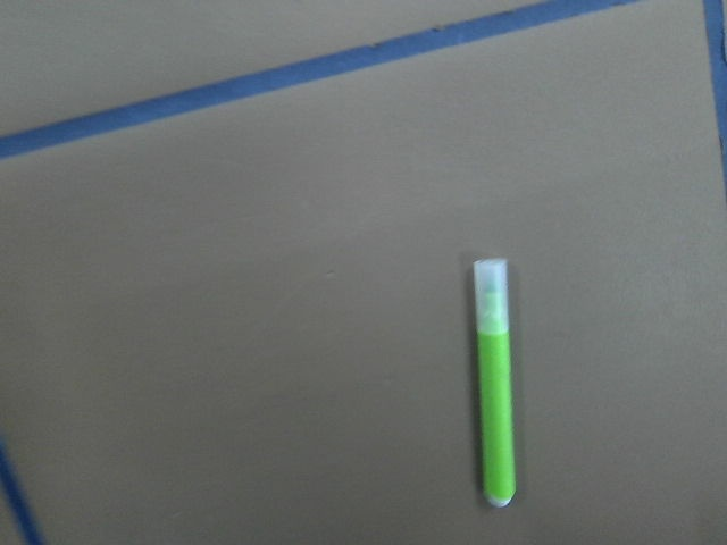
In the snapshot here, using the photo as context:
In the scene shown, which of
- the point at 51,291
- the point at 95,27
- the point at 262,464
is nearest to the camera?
the point at 95,27

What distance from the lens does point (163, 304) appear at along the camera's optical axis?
0.266 m

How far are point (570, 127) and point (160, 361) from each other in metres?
0.238

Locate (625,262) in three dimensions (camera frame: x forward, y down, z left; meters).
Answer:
(0.276, -0.007, -0.137)

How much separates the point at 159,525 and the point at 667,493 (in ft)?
0.944

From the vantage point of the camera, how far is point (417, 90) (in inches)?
9.98

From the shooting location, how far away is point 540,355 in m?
0.283

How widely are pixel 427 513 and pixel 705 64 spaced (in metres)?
0.276

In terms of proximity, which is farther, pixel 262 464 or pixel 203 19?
pixel 262 464

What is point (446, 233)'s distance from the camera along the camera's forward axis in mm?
268

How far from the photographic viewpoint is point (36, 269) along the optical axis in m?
0.258

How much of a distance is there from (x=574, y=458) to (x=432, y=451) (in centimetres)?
8.1

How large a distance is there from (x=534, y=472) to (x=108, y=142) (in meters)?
0.282

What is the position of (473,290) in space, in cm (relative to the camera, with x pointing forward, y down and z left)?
(27.4, 0.8, -5.7)

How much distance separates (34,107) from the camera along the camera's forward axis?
0.244 meters

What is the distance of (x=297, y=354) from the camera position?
0.275 meters

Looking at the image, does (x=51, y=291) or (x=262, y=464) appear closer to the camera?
(x=51, y=291)

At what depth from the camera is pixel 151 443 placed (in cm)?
27.9

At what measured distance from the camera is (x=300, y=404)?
28.0 cm

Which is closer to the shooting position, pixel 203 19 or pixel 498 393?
pixel 203 19

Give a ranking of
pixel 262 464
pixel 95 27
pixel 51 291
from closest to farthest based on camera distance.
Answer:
pixel 95 27 → pixel 51 291 → pixel 262 464

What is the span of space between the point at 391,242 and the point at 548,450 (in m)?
0.147

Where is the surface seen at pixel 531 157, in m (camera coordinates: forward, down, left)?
(0.263, -0.059, -0.083)
